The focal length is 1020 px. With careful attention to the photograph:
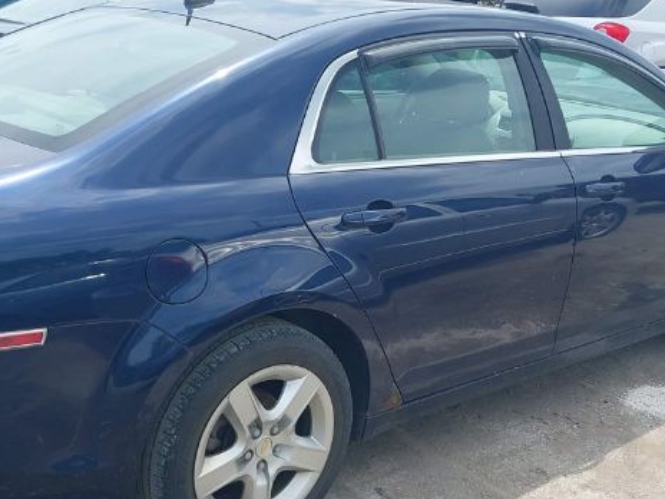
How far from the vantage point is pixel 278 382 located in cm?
325

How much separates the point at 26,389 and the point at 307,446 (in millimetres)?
1016

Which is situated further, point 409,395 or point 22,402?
point 409,395

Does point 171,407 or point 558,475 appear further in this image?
point 558,475

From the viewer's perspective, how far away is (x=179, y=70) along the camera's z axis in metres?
3.28

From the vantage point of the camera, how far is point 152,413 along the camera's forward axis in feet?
9.37

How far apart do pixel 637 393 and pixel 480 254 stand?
1584mm

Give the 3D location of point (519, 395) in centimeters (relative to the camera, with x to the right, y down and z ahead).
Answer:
(85, 66, 466)

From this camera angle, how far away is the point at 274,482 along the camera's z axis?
3.31 metres

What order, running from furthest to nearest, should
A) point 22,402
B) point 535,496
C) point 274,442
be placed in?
point 535,496
point 274,442
point 22,402

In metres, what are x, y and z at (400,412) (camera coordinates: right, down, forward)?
(0.24, 0.58, 3.66)

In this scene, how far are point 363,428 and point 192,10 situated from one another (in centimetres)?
164

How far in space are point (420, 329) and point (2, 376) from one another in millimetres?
1517

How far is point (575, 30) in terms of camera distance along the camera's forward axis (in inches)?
170

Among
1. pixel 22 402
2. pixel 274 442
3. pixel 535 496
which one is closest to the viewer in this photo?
pixel 22 402

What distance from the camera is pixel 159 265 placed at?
2.82 meters

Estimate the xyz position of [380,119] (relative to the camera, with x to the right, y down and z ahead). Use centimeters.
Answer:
(16, -44, 350)

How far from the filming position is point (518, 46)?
4.03 m

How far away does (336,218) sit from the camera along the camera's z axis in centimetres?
324

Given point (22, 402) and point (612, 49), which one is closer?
point (22, 402)

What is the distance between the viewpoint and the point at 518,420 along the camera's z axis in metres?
4.41

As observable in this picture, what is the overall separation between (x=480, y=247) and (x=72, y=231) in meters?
1.57

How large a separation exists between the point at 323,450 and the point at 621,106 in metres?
2.17
